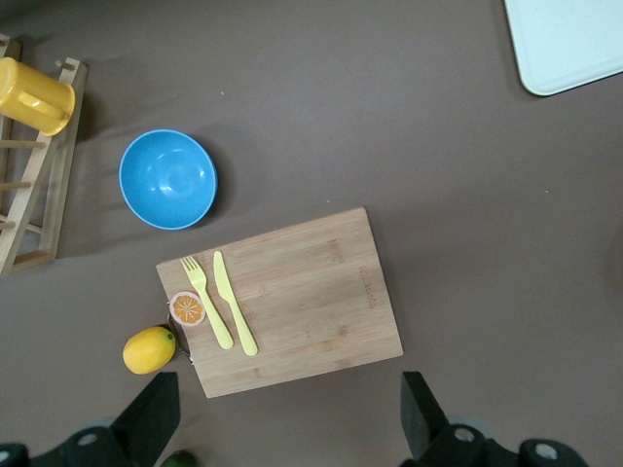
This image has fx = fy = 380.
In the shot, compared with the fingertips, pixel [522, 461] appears lower.
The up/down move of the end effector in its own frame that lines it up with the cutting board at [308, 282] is 40 millimeters down.
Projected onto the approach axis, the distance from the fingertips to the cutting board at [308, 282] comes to 397 millimeters.
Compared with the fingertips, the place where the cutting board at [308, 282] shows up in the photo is higher.
